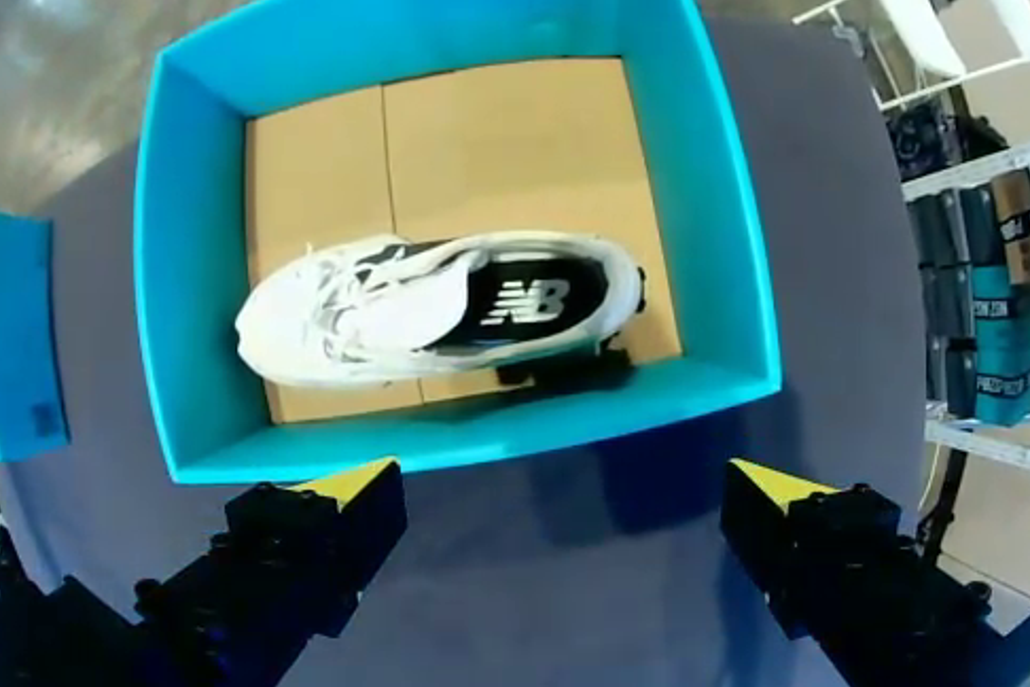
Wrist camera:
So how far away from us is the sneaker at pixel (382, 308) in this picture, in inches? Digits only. 9.3
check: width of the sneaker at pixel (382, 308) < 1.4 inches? no
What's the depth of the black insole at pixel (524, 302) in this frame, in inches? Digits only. 11.6
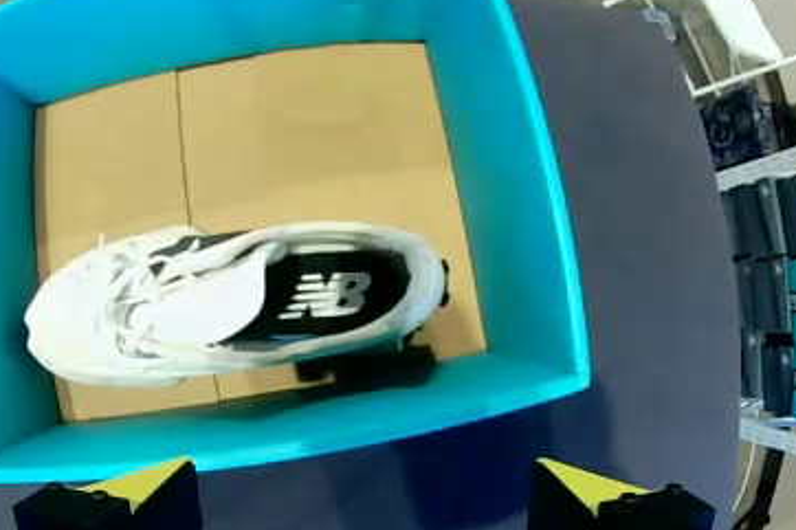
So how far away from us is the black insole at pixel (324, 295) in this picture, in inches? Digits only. 11.7
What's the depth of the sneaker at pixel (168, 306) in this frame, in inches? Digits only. 9.4
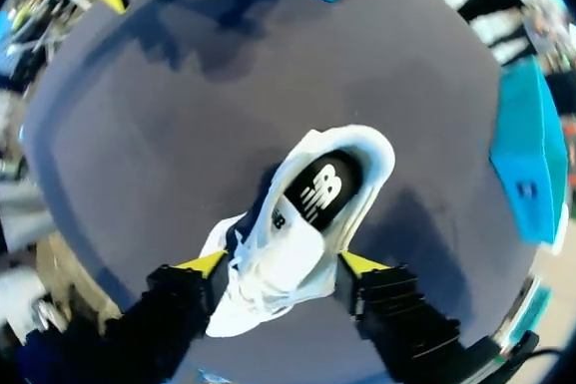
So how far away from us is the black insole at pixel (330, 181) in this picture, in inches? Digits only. 8.2
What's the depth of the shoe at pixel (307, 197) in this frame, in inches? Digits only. 8.2
